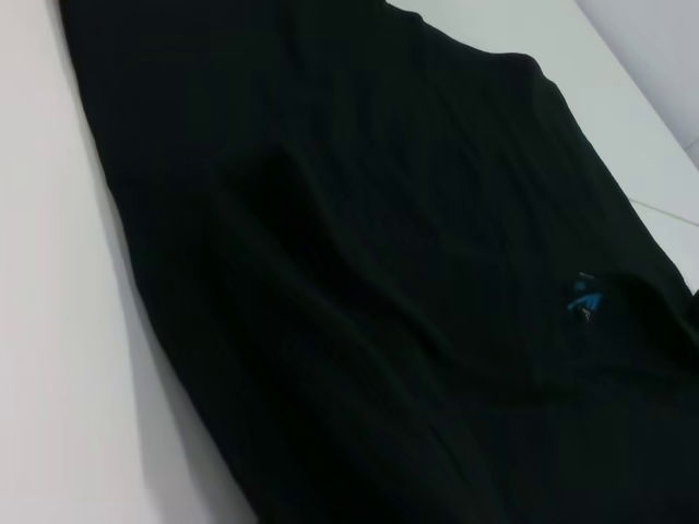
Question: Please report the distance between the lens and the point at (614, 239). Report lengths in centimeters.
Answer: About 51.5 cm from the camera.

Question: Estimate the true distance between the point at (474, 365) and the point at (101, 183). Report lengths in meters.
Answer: Roughly 0.180 m.

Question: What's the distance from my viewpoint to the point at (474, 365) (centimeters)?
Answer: Close to 30.9 cm.

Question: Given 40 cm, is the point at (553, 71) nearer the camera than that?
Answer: No

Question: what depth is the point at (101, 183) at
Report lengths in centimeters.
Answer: About 23.8 cm from the camera.

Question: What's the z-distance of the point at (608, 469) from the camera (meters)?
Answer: Its depth is about 0.327 m.

